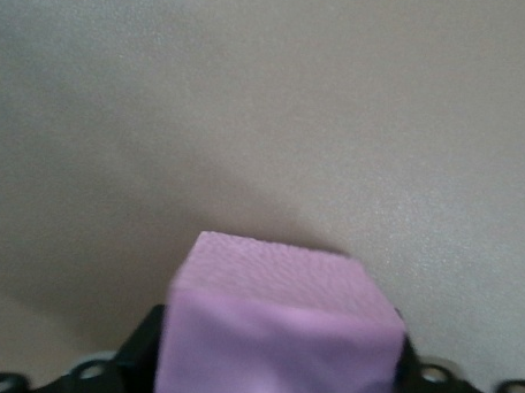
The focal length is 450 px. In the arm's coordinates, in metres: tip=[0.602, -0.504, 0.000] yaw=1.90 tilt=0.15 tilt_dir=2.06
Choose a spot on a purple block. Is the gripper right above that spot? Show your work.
Purple block: pixel (281, 347)
Going straight down, the gripper lands at: (276, 339)
Offset right in the image ≈ -0.003 m
Offset up in the image ≈ 0.022 m
Image right, in the arm's axes = (cos(yaw), sin(yaw)) = (cos(1.90), sin(1.90)) = (-0.323, 0.946)
Image up, in the arm's axes = (-sin(yaw), cos(yaw)) = (-0.946, -0.323)
Move = offset right × image right + offset up × image up = -0.003 × (-0.323, 0.946) + 0.022 × (-0.946, -0.323) = (-0.020, -0.010) m
Goal = tip + move = (0.602, -0.504) + (-0.020, -0.010) = (0.582, -0.514) m
Distance to move = √((-0.020)² + (-0.010)²) = 0.022 m
Lined up (within 0.02 m)? 0.022 ≥ 0.02, so no
